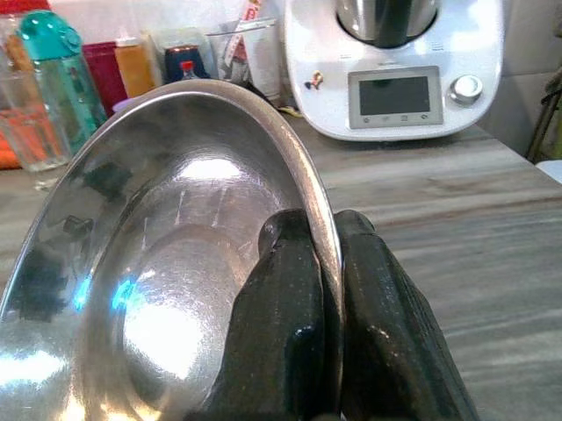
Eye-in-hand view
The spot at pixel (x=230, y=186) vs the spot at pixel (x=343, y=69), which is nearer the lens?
The spot at pixel (x=230, y=186)
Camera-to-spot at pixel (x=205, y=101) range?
Approx. 12.1 centimetres
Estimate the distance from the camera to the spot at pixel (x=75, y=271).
Approx. 16.8 centimetres
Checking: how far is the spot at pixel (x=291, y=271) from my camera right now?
Approx. 6.6 centimetres
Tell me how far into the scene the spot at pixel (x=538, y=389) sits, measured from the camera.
Approx. 17.6 centimetres
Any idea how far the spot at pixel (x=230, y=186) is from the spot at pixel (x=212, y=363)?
Approx. 6.7 centimetres
